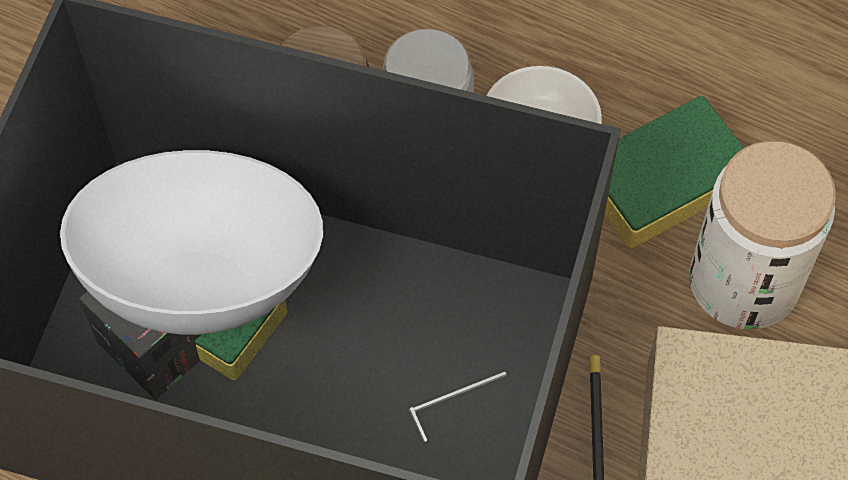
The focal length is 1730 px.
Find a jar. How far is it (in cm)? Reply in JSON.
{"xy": [762, 234], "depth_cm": 114.1}
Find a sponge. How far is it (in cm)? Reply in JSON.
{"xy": [668, 170], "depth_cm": 128.8}
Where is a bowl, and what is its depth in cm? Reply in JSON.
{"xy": [192, 240], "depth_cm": 120.7}
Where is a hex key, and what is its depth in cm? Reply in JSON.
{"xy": [446, 397], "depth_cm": 123.7}
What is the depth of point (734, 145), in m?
1.298
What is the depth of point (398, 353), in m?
1.256
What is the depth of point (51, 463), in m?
1.169
